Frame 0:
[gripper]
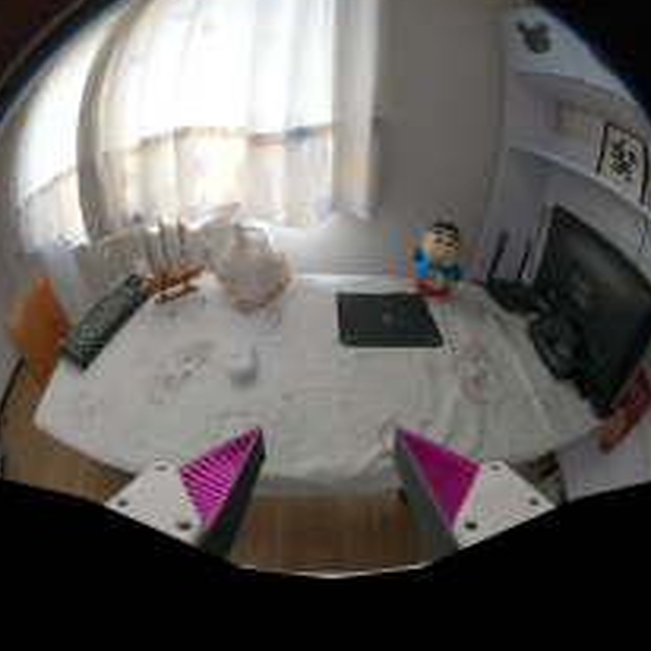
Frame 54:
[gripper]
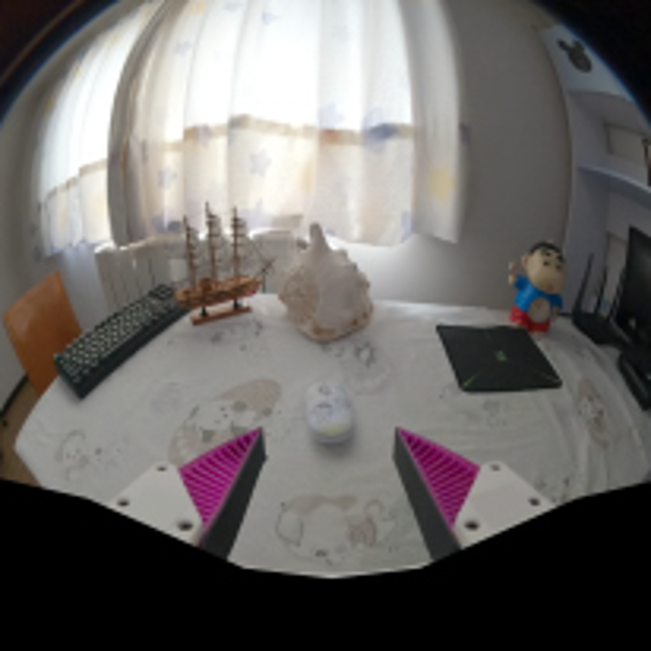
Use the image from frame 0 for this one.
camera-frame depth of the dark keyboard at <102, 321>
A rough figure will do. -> 53 centimetres
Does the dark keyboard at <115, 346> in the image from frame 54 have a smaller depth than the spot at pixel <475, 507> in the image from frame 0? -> no
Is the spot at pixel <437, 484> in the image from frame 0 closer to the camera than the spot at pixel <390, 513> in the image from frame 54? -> yes
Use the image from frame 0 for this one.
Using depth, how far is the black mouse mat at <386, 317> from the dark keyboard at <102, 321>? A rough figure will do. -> 74 centimetres
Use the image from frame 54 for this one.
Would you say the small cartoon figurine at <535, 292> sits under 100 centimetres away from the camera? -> yes
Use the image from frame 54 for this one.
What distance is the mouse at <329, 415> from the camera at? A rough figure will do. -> 32 centimetres
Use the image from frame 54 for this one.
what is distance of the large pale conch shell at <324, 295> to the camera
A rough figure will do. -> 48 centimetres
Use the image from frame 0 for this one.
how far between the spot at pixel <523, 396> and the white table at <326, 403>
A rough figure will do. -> 45 centimetres
